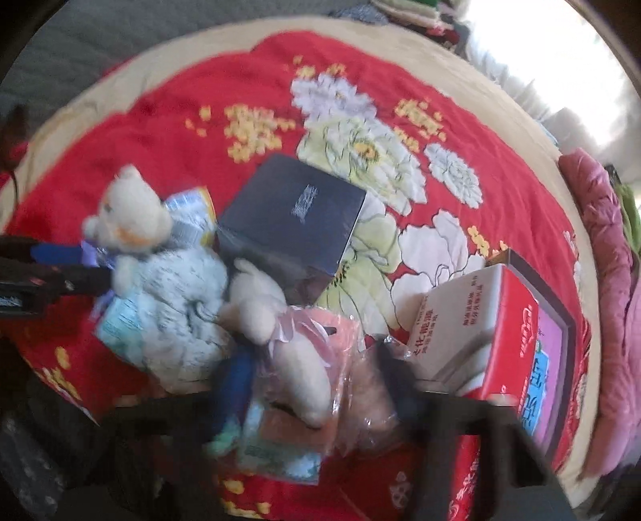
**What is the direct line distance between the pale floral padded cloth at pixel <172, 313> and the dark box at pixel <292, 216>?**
A string stretched from the pale floral padded cloth at pixel <172, 313> to the dark box at pixel <292, 216> would measure 8.8 centimetres.

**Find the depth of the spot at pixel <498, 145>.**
The distance from the camera to the spot at pixel <498, 145> is 36.4 centimetres.

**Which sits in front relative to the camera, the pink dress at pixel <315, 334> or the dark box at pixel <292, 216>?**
Out of the pink dress at pixel <315, 334> and the dark box at pixel <292, 216>, closest to the camera is the pink dress.

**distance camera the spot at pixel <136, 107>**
From the lens, the spot at pixel <136, 107> is about 21.7 centimetres away.

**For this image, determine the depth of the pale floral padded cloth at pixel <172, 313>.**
Relative to the camera, the pale floral padded cloth at pixel <172, 313> sits at a depth of 12.1 centimetres.

